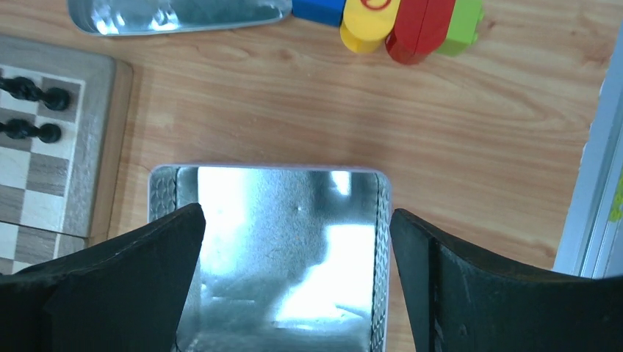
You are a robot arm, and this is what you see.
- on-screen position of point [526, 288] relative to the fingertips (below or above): below
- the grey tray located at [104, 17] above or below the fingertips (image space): above
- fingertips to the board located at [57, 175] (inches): 8.4
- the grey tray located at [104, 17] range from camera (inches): 10.1
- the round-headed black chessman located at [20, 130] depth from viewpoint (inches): 9.3
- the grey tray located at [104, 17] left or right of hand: left
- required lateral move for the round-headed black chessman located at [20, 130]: left
